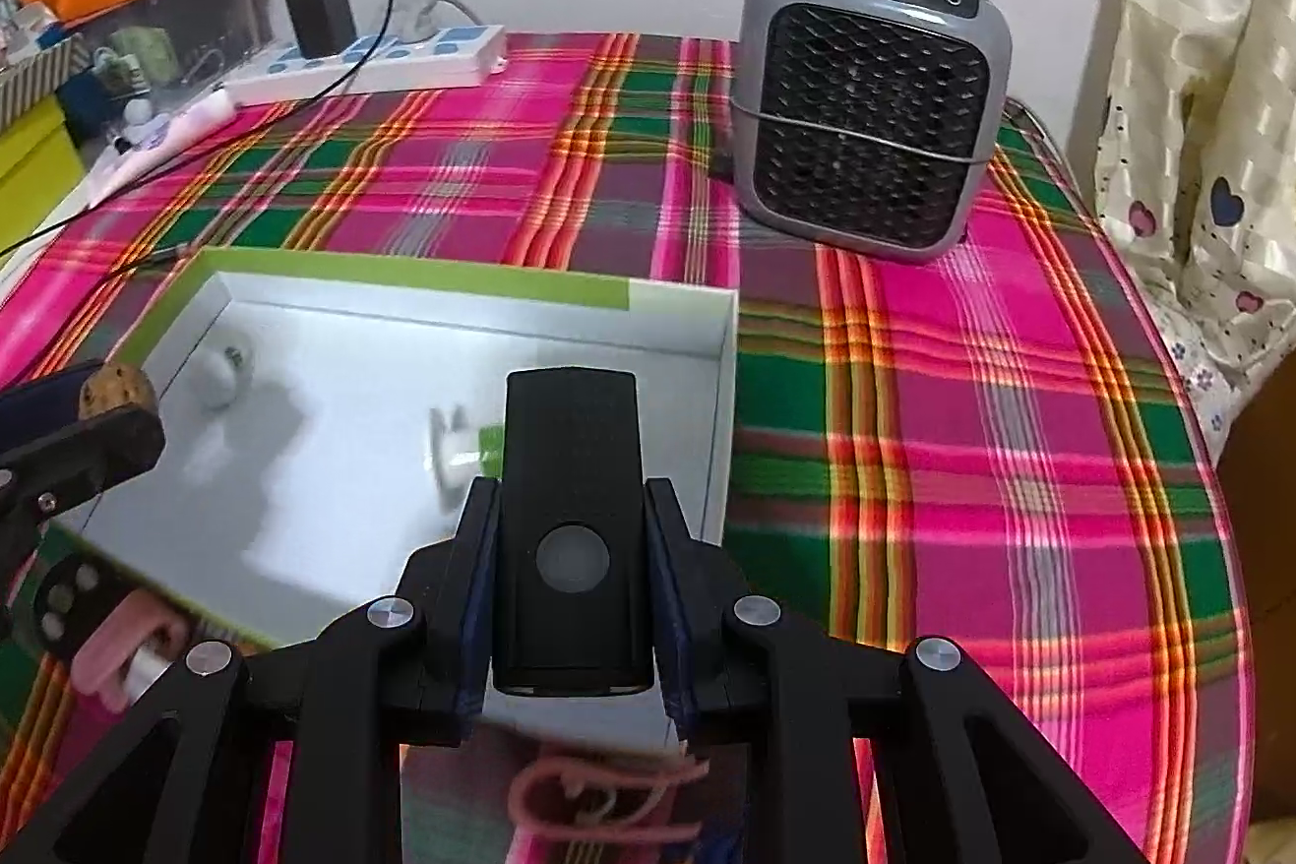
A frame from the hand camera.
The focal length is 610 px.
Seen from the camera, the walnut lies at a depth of 13.0 centimetres.
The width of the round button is 1.3 centimetres.
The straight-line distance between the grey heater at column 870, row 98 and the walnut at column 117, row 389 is 27.5 centimetres.
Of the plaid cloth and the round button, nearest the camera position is the round button.
